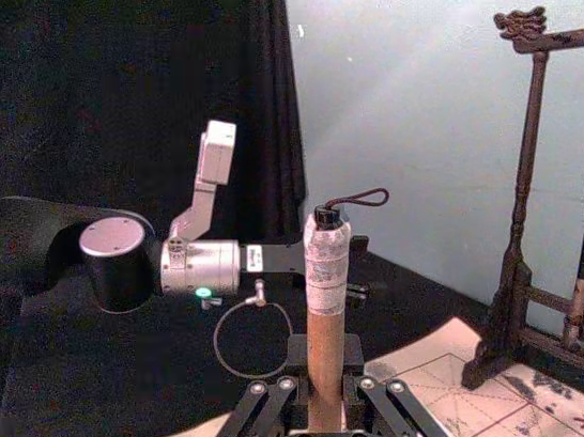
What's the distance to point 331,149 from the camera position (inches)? Close to 36 in.
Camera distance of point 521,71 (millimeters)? Maybe 510 mm.
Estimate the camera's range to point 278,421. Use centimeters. About 12 cm from the camera.
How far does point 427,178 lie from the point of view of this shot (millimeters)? 681 mm from the camera.
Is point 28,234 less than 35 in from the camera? Yes.
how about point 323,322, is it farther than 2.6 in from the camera Yes.
